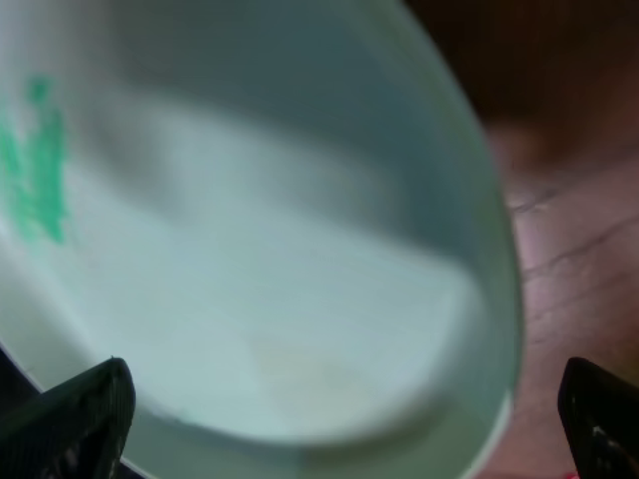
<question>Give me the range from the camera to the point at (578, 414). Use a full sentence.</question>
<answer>The point at (578, 414) is at a depth of 8.8 cm.</answer>
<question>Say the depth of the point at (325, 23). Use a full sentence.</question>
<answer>The depth of the point at (325, 23) is 10.9 cm.</answer>
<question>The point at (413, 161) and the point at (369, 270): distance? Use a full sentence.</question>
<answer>The direct distance between the point at (413, 161) and the point at (369, 270) works out to 3.9 cm.</answer>
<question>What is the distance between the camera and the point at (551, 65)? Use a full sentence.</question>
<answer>The range from the camera to the point at (551, 65) is 10.5 cm.</answer>
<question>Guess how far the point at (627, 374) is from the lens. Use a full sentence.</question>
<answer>The range from the camera to the point at (627, 374) is 14.5 cm.</answer>
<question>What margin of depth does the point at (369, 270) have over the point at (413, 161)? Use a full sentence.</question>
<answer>Behind the point at (413, 161), at a greater camera distance, sits the point at (369, 270), by 2.0 cm.</answer>
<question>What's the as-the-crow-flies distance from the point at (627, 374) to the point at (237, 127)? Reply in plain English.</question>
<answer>Straight-line distance, the point at (627, 374) to the point at (237, 127): 15.6 cm.</answer>
